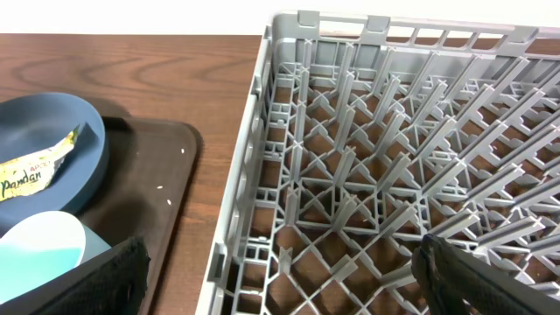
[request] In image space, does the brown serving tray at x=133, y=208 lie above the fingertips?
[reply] yes
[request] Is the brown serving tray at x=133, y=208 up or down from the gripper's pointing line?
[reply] down
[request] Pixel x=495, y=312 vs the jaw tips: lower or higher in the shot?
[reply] lower
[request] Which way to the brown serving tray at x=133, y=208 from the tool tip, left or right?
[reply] left
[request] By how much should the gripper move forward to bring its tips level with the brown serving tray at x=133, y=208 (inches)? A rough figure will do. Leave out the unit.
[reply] 8
